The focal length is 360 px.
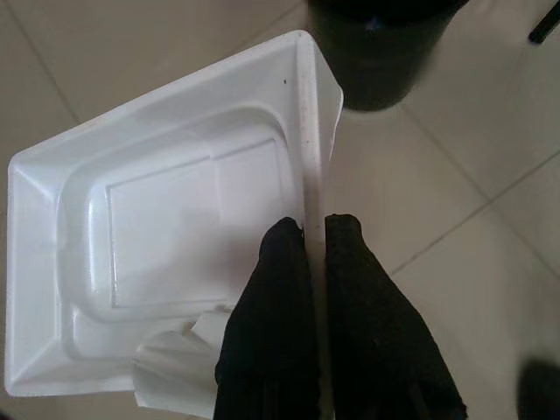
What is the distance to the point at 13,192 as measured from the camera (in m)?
0.174

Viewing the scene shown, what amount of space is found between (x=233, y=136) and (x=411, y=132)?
24.39 inches

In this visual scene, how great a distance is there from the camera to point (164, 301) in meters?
0.168

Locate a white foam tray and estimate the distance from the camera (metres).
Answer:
(167, 253), 0.169 metres

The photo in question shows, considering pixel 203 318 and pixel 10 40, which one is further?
pixel 10 40

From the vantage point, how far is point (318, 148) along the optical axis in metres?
0.090

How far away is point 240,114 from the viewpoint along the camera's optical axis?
13.8 centimetres

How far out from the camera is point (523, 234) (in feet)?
2.074

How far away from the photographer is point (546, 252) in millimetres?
616

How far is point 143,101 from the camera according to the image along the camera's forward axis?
13.8 centimetres

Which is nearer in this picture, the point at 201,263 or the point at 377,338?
the point at 377,338

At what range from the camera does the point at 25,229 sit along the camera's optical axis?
0.178 meters

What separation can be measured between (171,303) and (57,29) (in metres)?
0.977

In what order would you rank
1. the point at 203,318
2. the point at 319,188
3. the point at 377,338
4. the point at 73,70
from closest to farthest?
the point at 377,338, the point at 319,188, the point at 203,318, the point at 73,70

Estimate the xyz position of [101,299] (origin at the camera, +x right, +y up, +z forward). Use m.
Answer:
(-0.097, -0.049, 0.188)

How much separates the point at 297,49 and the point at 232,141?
0.192 ft

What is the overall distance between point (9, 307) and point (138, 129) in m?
0.110

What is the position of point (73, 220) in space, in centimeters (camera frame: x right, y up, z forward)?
(-11.5, -0.6, 19.2)
